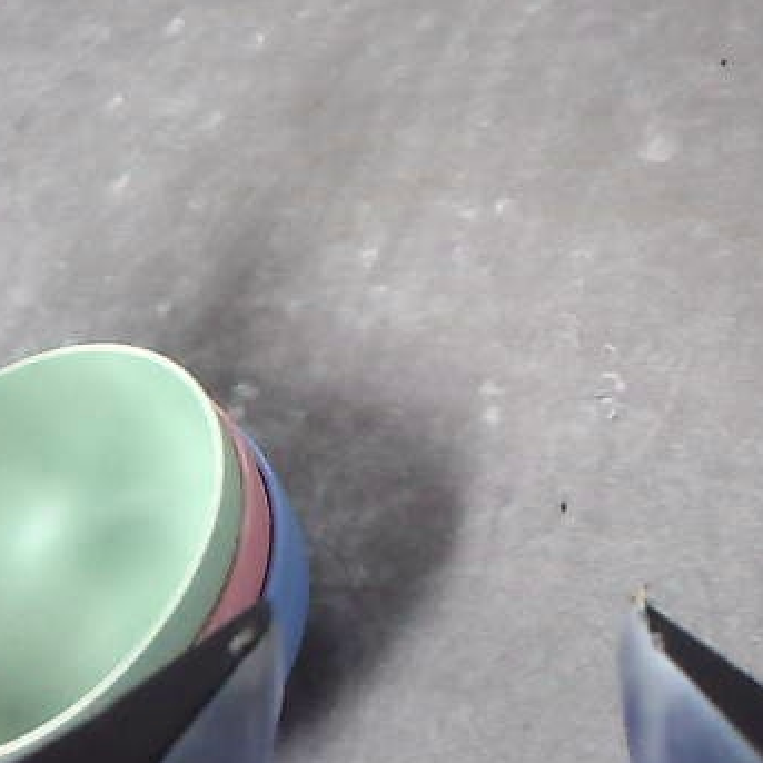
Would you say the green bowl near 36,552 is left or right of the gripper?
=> left
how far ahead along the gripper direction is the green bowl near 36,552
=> about 23.6 cm
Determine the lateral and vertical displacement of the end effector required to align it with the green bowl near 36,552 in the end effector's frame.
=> 16.2 cm to the left, then 11.4 cm down
